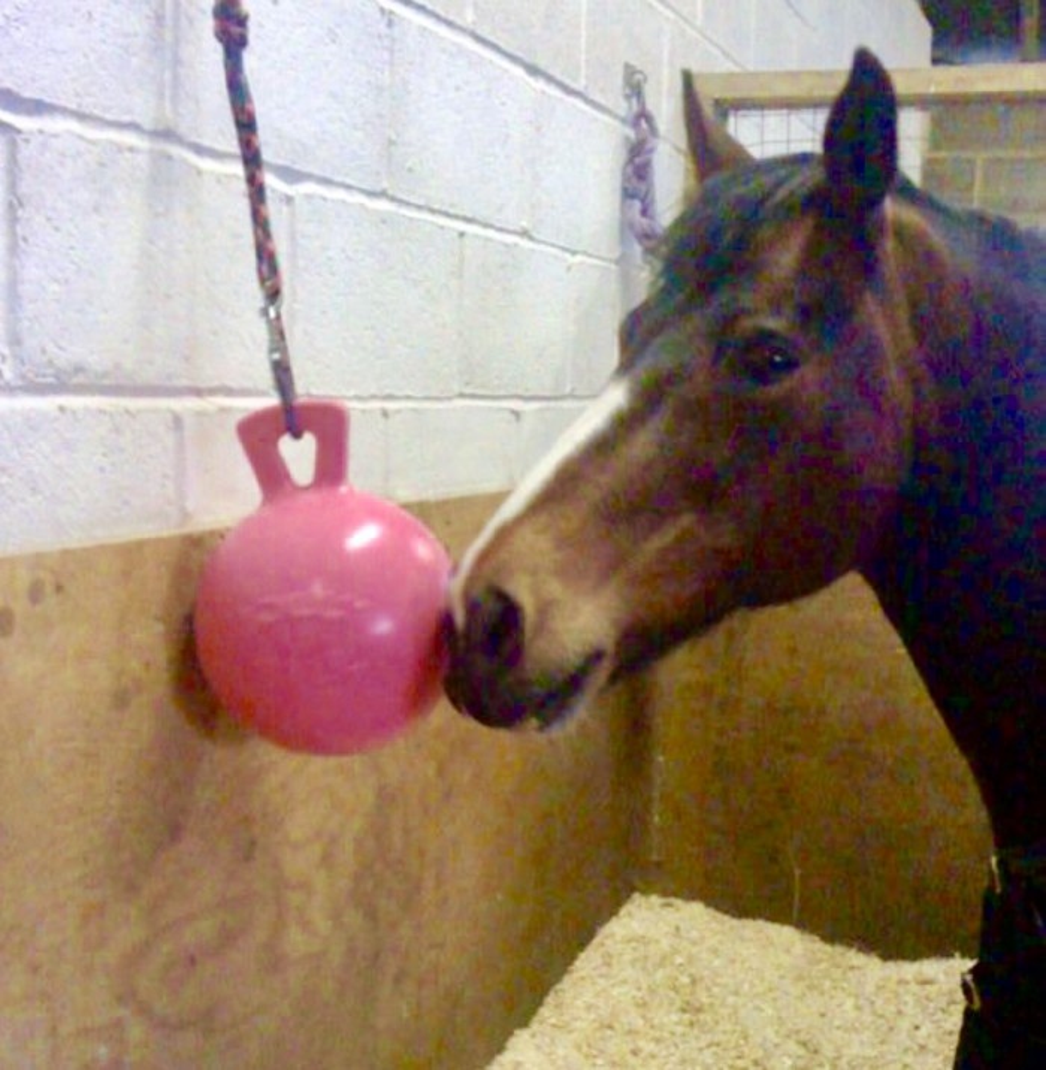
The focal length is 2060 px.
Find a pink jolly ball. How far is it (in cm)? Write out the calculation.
Pixel: (323, 602)
Opposite edges: (299, 402), (341, 752)
Size in the image = √((341 - 299)² + (752 - 402)²) = 353 px
True size ≈ 32.3 cm
Depth = focal length · true size / size in the image = 2060 · 32.3 / 353 = 188.5 cm
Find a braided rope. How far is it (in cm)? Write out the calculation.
Pixel: (640, 168)
Opposite edges: (637, 70), (647, 251)
Size in the image = √((647 - 637)² + (251 - 70)²) = 181 px
True size ≈ 29.0 cm
Depth = focal length · true size / size in the image = 2060 · 29.0 / 181 = 330.1 cm
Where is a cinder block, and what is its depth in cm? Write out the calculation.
Pixel: (132, 271)
Opposite edges: (18, 154), (266, 387)
Size in the image = √((266 - 18)² + (387 - 154)²) = 340 px
True size ≈ 32.4 cm
Depth = focal length · true size / size in the image = 2060 · 32.4 / 340 = 196.3 cm
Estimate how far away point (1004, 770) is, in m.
2.019
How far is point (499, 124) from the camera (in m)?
2.752
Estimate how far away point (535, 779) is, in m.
2.988
